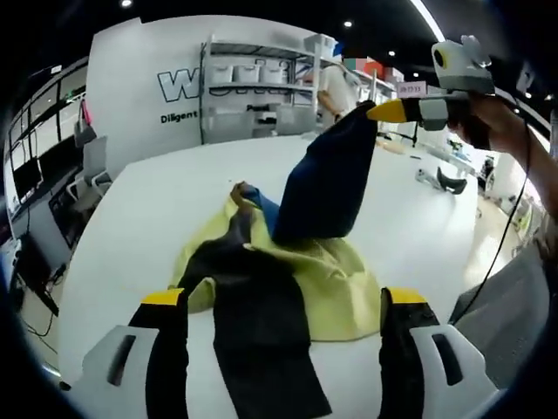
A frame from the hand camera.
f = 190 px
* **estimated depth of the white worktop seen at (x=131, y=227) (centimeters):** 30.9
* **estimated depth of the garment seen at (x=261, y=297) (centimeters):** 19.8
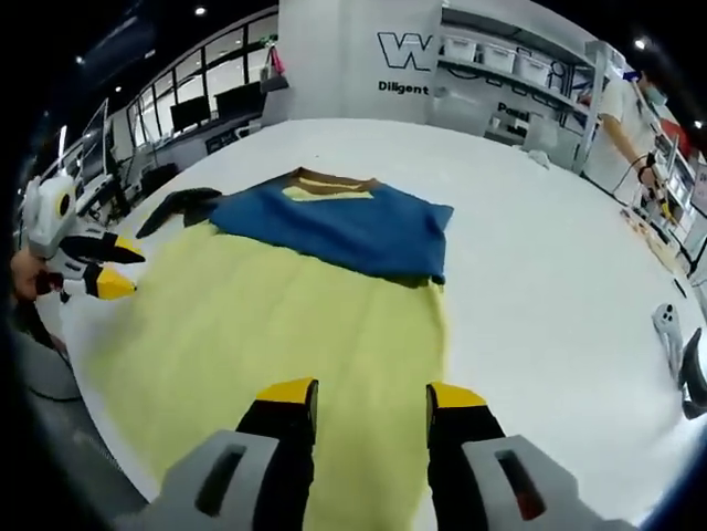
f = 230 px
* **estimated depth of the template seen at (x=287, y=332) (centimeters):** 16.5
* **estimated depth of the table seen at (x=552, y=277) (centimeters):** 21.3
